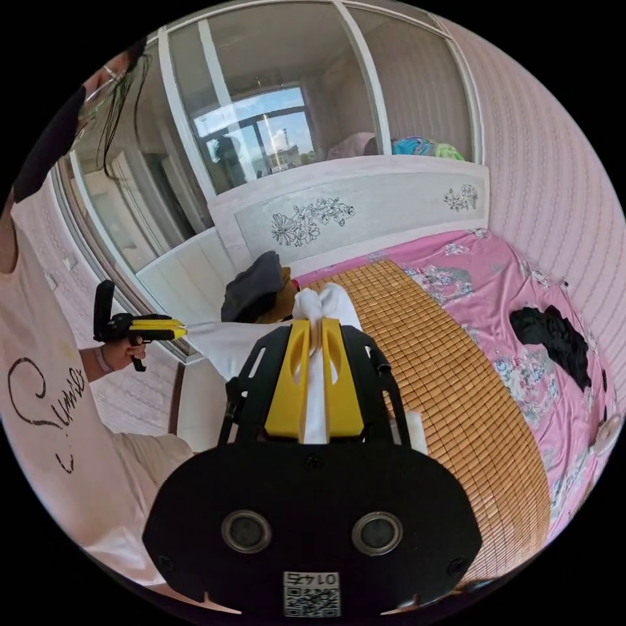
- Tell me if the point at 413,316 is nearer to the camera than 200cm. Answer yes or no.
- yes
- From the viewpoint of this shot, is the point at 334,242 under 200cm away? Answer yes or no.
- yes
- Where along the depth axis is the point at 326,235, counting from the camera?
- 93.7cm
